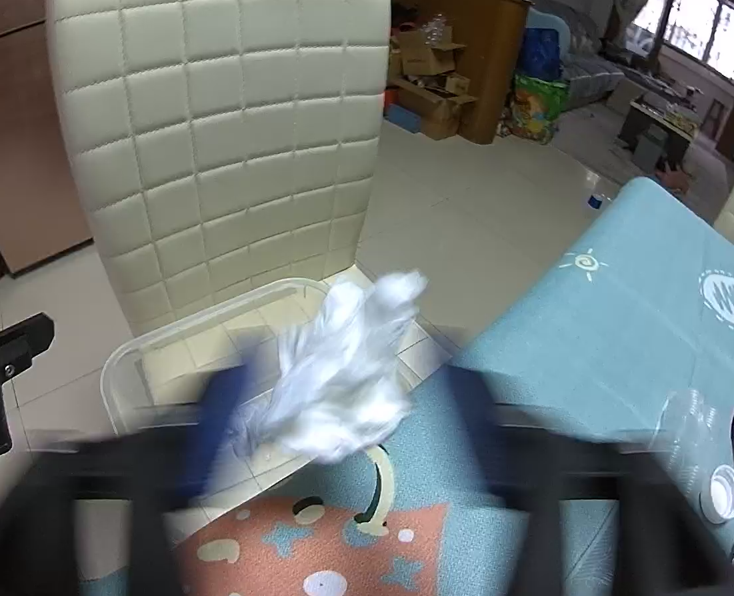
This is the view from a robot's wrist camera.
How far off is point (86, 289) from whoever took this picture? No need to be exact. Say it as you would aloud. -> Four feet
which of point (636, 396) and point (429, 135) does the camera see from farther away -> Point (429, 135)
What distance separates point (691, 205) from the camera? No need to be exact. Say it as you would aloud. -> Seven feet
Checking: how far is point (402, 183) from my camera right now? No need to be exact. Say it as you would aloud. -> Six feet
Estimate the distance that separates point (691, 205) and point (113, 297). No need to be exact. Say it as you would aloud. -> Eleven feet
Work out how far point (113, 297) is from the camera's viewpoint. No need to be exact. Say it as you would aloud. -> Four feet
